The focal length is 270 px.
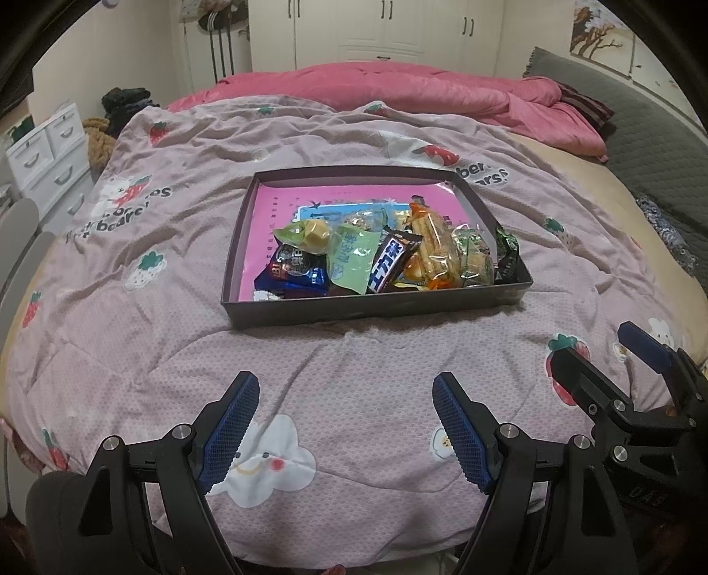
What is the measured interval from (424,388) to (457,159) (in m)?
0.389

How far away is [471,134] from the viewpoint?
1.678 feet

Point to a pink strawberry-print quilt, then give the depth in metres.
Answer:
(132,309), 0.224 metres

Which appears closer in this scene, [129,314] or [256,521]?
[256,521]

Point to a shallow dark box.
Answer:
(354, 309)

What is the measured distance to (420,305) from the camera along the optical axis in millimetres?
236

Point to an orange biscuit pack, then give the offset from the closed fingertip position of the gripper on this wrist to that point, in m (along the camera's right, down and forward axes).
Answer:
(436, 254), offset (0.082, -0.079, 0.110)

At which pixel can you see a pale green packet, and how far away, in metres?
(354, 261), 0.237 metres

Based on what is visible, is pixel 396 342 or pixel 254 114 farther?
pixel 254 114

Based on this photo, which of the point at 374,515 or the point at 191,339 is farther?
the point at 191,339

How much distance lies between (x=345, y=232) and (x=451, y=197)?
0.205m

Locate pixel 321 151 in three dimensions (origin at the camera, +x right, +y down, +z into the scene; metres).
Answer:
(-0.046, -0.263, 0.421)

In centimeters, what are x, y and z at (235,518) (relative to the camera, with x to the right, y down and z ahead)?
(-8.3, 15.7, 14.0)

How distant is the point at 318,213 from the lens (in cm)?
32.5

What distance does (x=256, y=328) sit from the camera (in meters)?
0.229

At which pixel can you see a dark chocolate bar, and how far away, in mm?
(390,262), 238 mm

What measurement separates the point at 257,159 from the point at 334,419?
428mm

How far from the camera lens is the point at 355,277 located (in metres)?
0.227

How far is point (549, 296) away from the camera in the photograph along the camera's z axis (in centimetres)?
25.3

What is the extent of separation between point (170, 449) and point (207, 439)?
0.043 feet

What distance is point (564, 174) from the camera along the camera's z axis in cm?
42.4

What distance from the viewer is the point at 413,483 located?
0.162 m

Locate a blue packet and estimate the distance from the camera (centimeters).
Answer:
(294, 272), 23.9 centimeters
